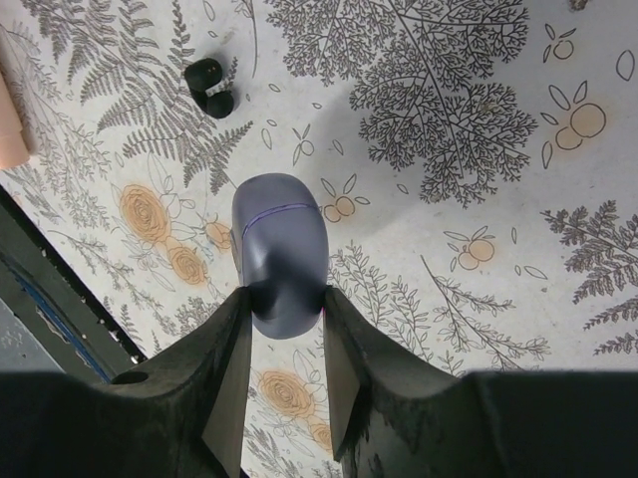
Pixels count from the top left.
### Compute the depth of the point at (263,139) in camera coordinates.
0.202 meters

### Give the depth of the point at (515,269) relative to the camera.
0.180 meters

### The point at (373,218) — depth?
0.197 meters

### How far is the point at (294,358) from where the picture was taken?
0.261 meters

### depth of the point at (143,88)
0.218 meters

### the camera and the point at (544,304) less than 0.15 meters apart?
no

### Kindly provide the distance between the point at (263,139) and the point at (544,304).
0.141 meters

